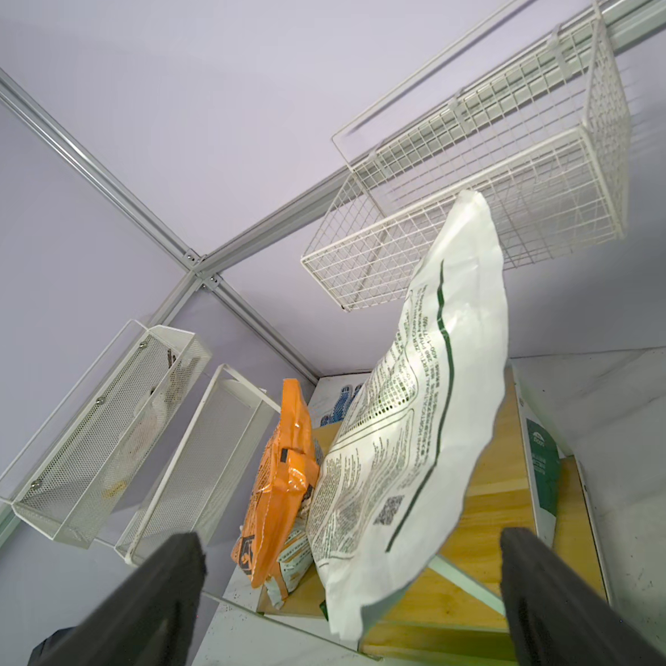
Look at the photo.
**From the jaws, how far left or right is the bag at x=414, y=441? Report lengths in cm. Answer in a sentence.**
The TCP must translate sideways to align with the bag at x=414, y=441, by 3.1cm right.

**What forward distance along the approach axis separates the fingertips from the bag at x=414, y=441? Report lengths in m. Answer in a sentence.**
Looking down the gripper's axis, the fingertips are behind the bag at x=414, y=441 by 0.074m.

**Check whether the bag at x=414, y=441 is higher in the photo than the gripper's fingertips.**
Yes.

